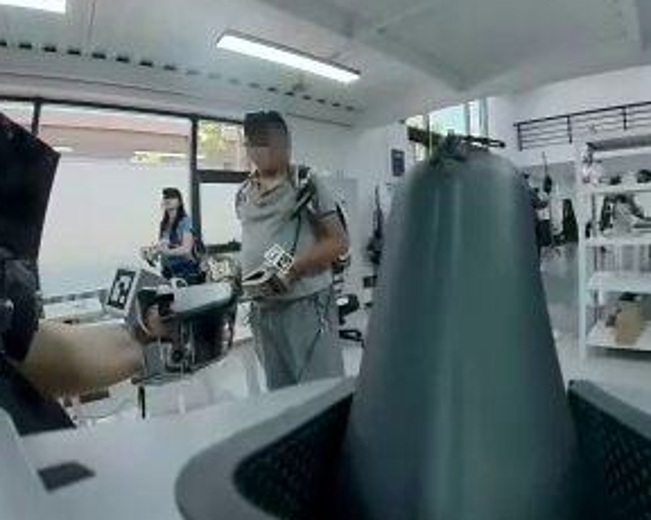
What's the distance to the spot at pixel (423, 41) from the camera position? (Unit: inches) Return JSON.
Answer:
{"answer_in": 102}
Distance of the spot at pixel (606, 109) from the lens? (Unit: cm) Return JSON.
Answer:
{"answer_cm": 572}
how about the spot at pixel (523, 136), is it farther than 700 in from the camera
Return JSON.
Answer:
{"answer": false}
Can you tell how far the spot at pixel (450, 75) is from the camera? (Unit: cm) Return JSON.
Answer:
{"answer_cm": 308}
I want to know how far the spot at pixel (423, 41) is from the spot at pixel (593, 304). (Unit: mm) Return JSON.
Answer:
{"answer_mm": 2917}
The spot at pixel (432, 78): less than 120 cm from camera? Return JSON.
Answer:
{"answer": false}
